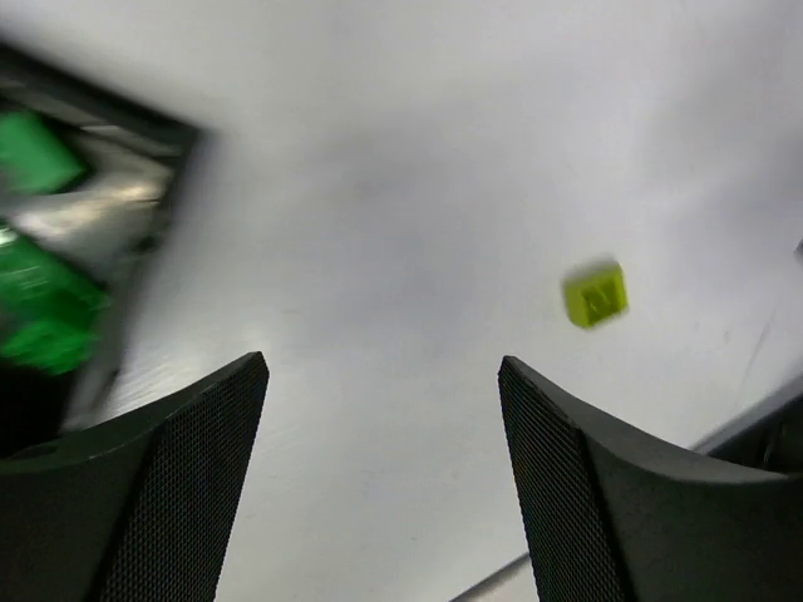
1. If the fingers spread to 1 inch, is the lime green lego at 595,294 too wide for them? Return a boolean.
true
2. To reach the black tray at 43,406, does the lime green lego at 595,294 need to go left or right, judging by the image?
left
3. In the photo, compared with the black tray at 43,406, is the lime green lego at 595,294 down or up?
up
